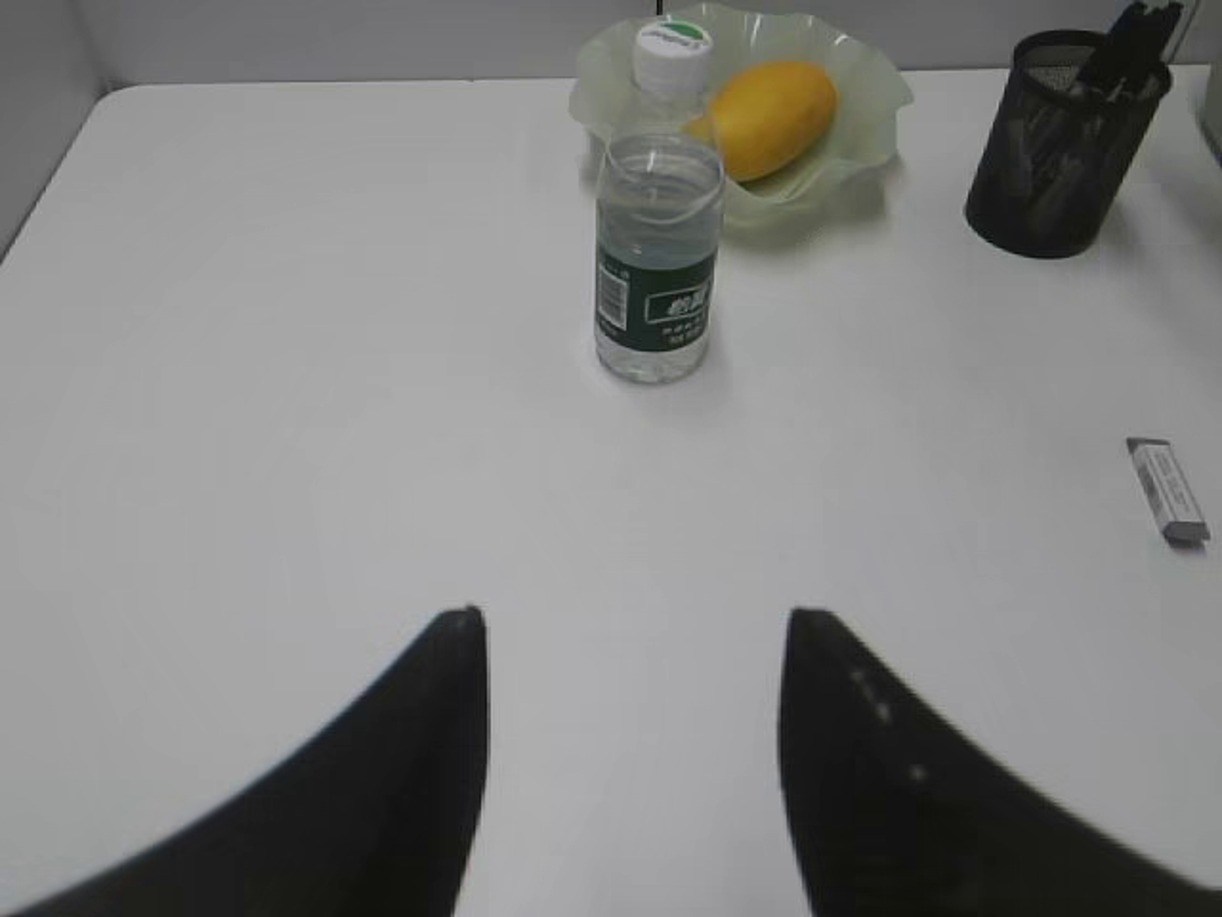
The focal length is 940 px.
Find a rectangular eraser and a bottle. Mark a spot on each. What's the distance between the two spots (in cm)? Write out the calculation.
Rectangular eraser: at (1177, 514), depth ≈ 42.2 cm
Bottle: at (663, 172), depth ≈ 40.4 cm
Offset in the image plane ≈ 27.3 cm
Depth offset = 42.2 - 40.4 = 1.8 cm
Total distance = √(offset in the image plane² + depth offset²) = √(27.3² + 1.8²) = 27.4 cm
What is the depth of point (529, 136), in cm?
64.0
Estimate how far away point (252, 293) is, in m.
0.526
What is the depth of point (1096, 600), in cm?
40.2
